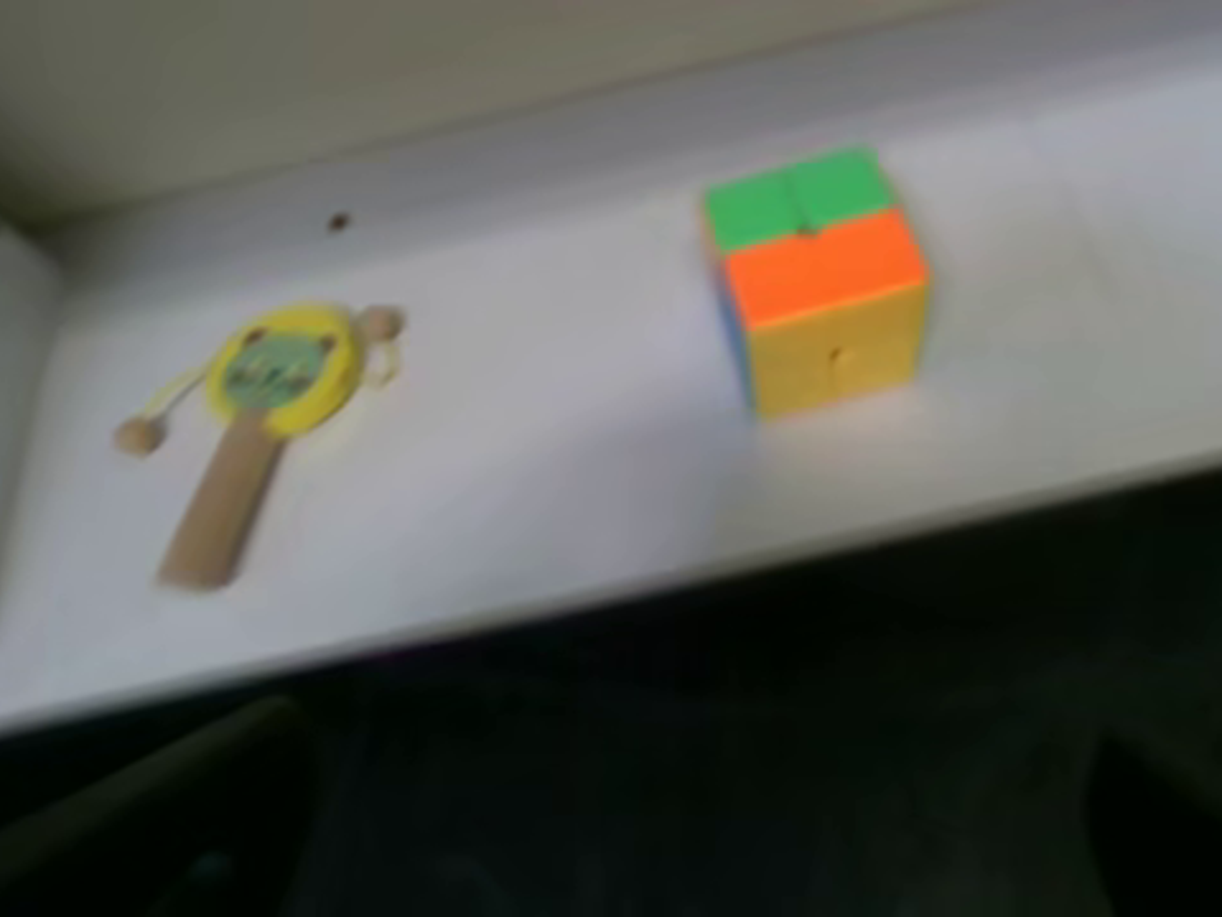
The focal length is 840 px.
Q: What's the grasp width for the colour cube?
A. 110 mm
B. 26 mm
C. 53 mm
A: C
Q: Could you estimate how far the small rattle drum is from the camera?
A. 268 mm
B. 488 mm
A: A
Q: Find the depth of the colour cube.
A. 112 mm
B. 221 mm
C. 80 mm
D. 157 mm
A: B
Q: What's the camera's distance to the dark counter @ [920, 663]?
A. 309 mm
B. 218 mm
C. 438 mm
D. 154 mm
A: A
